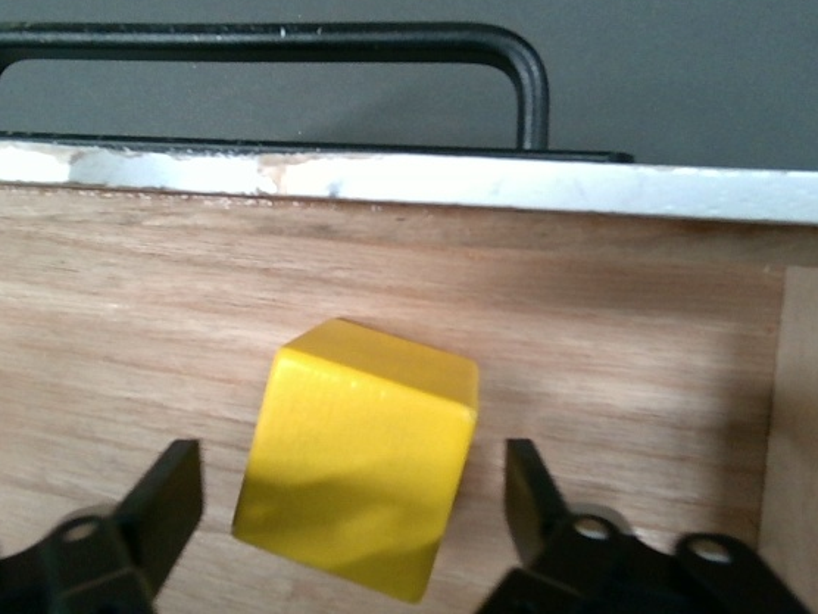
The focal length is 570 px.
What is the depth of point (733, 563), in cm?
9.4
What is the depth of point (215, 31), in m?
0.145
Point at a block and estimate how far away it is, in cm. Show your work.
Position in the image: (367, 421)
Opposite edges: (320, 568), (393, 336)
Apparent size = √((393 − 320)² + (568 − 336)²) = 243 px
True size ≈ 6.2 cm
Depth = focal length × true size ÷ apparent size = 570 × 6.2 ÷ 243 = 14.5 cm
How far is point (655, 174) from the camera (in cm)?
9.8
